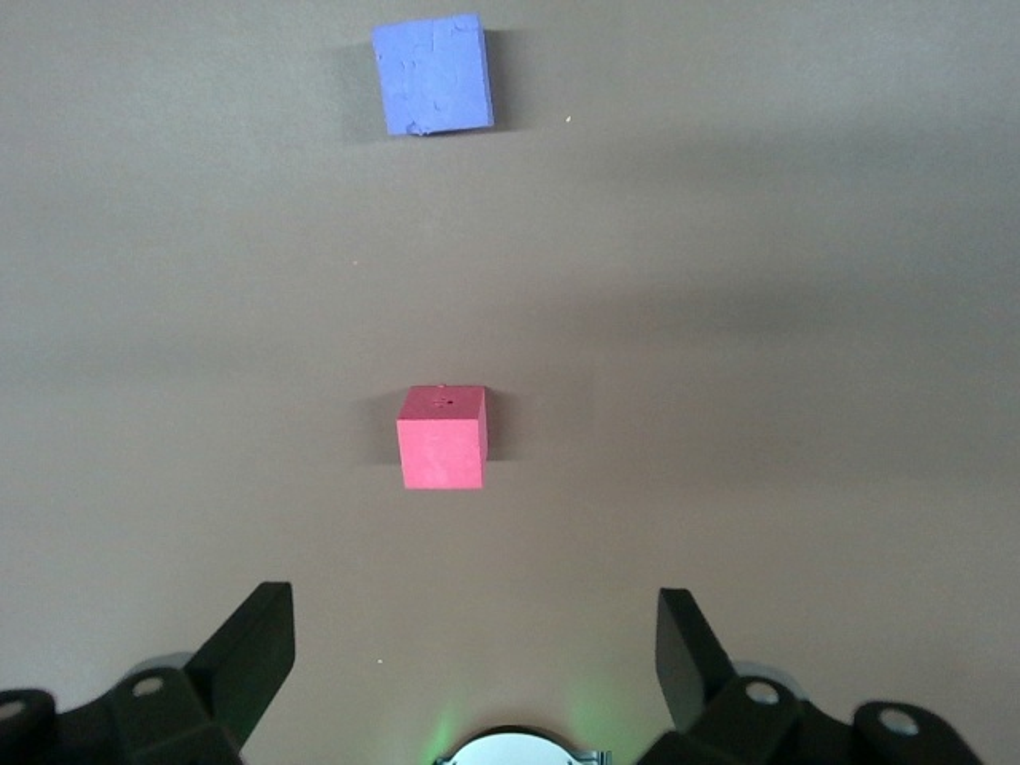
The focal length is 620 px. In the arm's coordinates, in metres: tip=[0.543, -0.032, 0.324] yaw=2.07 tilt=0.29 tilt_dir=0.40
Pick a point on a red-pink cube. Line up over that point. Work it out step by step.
Red-pink cube: pixel (440, 423)
Where the gripper would land: (512, 313)
Gap right in the image ≈ -0.053 m
Gap up in the image ≈ -0.067 m
Image right, in the arm's axes = (cos(yaw), sin(yaw)) = (cos(2.07), sin(2.07)) = (-0.479, 0.878)
Image up, in the arm's axes = (-sin(yaw), cos(yaw)) = (-0.878, -0.479)
Move = gap right · image right + gap up · image up = -0.053 · (-0.479, 0.878) + (-0.067) · (-0.878, -0.479) = (0.084, -0.014) m
Target = tip + move = (0.543, -0.032) + (0.084, -0.014) = (0.627, -0.046) m
Distance to move = √(0.084² + (-0.014)²) = 0.085 m
Lined up before moving (within 0.02 m)? 0.085 ≥ 0.02, so no
